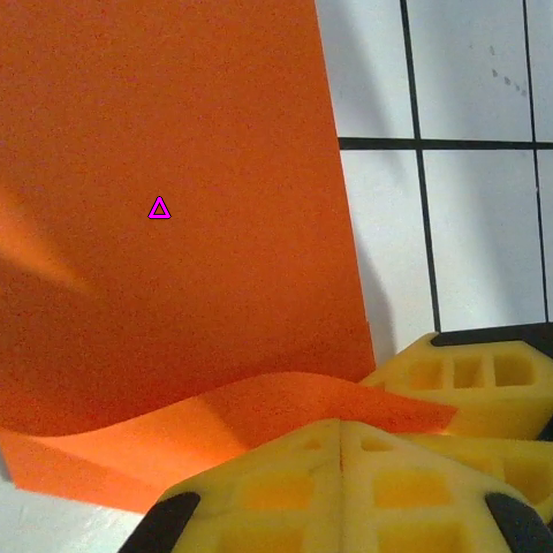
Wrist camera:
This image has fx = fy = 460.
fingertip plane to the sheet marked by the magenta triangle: 29 millimeters.
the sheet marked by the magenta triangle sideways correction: 39 millimeters left.
